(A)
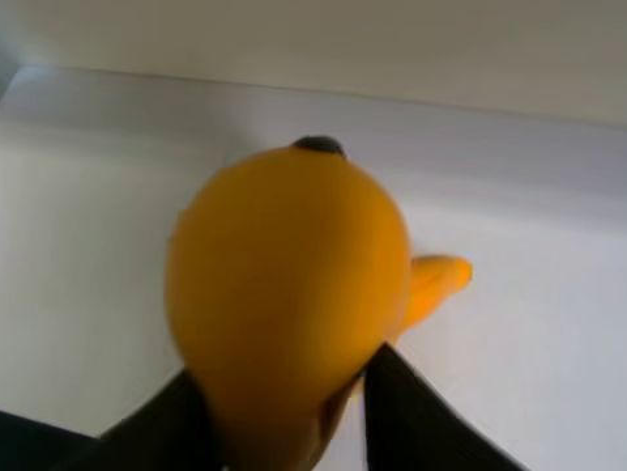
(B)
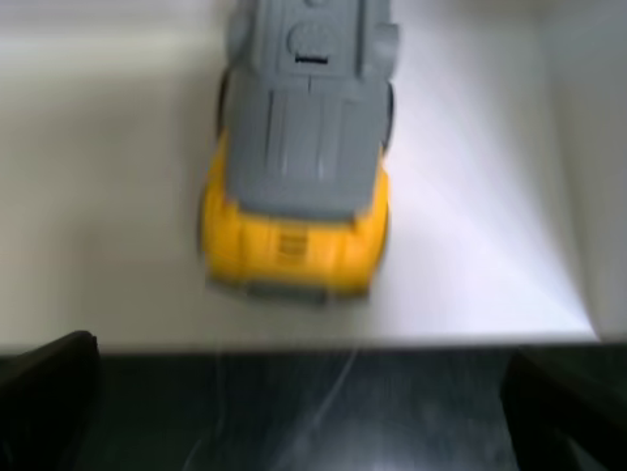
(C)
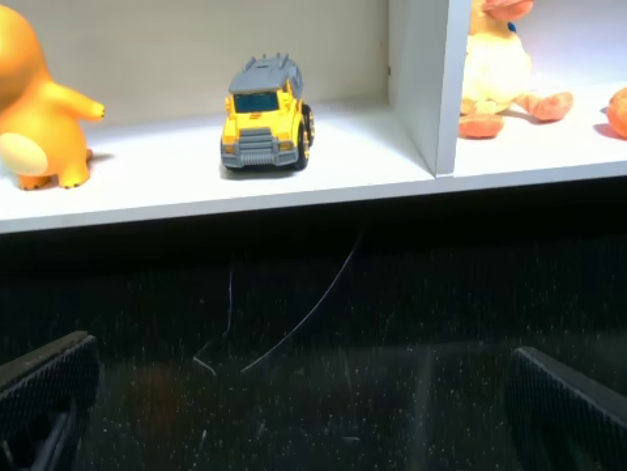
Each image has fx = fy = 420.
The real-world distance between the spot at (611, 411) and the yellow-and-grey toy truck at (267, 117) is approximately 0.258 m.
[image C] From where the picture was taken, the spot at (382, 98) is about 0.439 m away.
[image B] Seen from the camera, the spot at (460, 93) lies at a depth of 0.196 m.
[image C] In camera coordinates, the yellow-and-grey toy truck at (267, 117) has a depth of 0.290 m.
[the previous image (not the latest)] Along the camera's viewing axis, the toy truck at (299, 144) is 0.112 m out.
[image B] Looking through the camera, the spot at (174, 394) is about 0.184 m away.
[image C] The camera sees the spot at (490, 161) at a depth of 0.299 m.
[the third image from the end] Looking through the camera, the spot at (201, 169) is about 0.222 m away.
